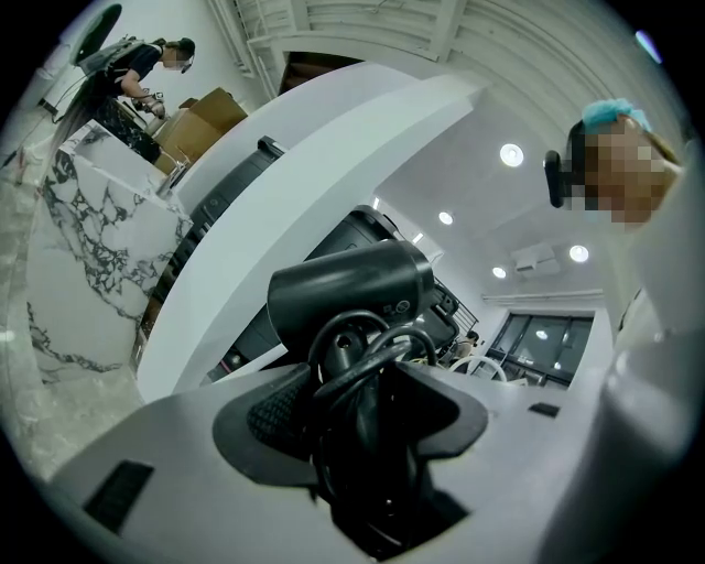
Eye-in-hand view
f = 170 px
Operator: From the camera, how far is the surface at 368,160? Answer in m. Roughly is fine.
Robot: That's 0.44 metres.
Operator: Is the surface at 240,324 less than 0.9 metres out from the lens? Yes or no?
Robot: Yes.
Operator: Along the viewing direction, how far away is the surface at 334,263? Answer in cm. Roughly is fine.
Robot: Somewhere near 11 centimetres.
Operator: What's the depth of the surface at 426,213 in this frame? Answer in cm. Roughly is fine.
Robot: Approximately 552 centimetres.
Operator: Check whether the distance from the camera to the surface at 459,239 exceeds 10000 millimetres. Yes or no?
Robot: No.
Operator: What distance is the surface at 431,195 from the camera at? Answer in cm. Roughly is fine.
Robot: Roughly 500 centimetres from the viewpoint.
